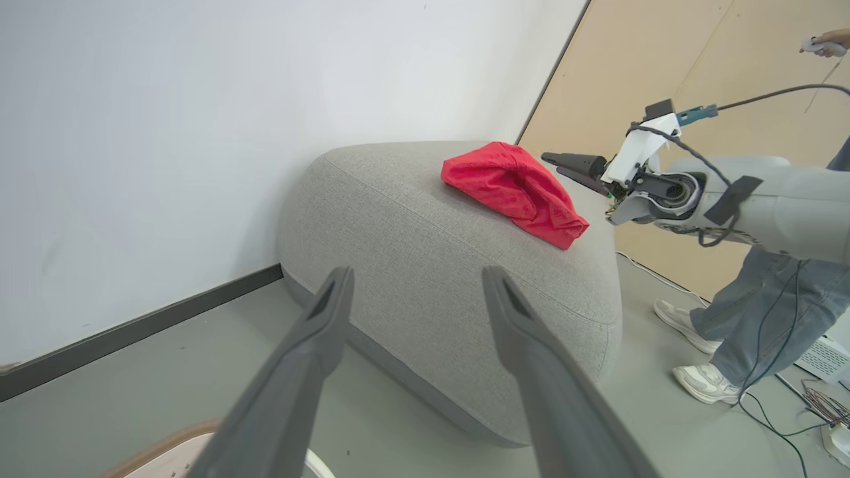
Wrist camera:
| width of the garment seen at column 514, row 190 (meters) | 0.09 |
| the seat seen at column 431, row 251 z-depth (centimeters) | 44 |
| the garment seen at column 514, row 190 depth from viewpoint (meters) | 0.45 |
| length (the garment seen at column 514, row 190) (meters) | 0.20 |
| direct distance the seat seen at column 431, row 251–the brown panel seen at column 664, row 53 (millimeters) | 1635 |
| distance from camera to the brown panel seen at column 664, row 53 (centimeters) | 139 |
